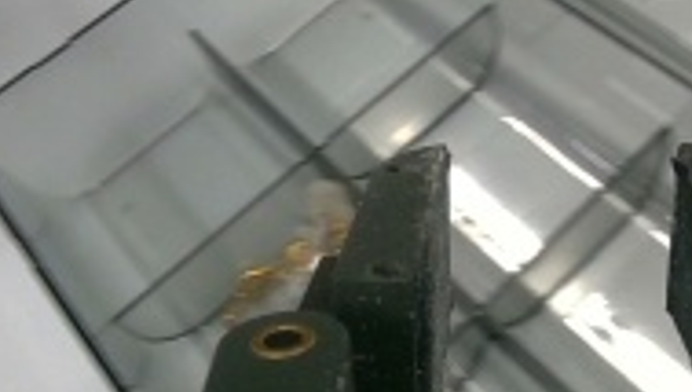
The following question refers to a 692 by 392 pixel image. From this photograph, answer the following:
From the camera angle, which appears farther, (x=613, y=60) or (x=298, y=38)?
(x=298, y=38)

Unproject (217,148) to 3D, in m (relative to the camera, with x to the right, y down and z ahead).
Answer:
(-0.035, -0.014, 0.237)

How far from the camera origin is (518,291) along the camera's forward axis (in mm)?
187

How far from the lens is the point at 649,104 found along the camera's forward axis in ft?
0.66

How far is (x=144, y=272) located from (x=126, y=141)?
0.04 m

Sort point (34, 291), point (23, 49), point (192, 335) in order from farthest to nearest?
point (23, 49) → point (34, 291) → point (192, 335)

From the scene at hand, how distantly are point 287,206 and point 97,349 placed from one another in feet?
0.19

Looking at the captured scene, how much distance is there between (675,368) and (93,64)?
0.526 ft

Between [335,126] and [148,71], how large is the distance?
0.05m

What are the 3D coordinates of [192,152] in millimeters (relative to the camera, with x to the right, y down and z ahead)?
(-42, -13, 239)

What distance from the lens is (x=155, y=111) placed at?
23.9cm

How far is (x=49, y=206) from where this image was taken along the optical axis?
0.24 m

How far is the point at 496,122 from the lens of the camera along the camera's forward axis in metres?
0.21

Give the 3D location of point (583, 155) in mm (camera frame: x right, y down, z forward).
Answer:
(61, -10, 199)

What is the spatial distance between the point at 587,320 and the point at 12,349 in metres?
0.15

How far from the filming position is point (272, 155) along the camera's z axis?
230 mm

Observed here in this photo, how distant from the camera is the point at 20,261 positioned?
24.2cm

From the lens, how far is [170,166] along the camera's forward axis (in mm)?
239

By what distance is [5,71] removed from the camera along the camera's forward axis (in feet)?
0.94

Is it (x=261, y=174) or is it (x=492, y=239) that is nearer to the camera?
(x=492, y=239)

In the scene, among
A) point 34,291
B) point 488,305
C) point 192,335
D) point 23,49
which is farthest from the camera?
point 23,49

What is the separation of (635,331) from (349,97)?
0.10 metres

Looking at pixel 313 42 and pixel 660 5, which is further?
pixel 313 42
